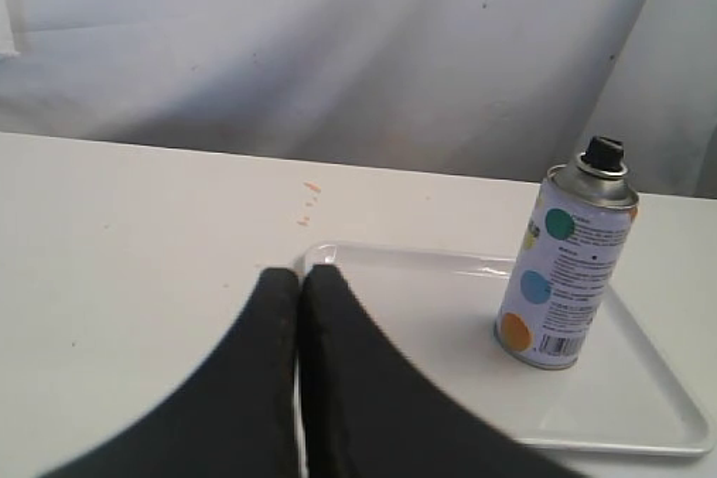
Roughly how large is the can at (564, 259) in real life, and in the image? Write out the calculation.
Actual size ≈ 17.1 cm
Endpoints: (524, 360), (612, 140)
Apparent size = √((612 - 524)² + (360 - 140)²) = 237 px
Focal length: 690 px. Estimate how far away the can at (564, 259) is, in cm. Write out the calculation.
Depth = focal length × actual size / apparent size = 690 × 17.1 / 237 = 49.8 cm
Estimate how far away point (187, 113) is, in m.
0.914
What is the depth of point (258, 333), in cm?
9.2
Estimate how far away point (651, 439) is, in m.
0.459
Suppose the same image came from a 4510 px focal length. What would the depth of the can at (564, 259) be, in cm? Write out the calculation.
Depth = focal length × actual size / apparent size = 4510 × 17.1 / 237 = 325.4 cm
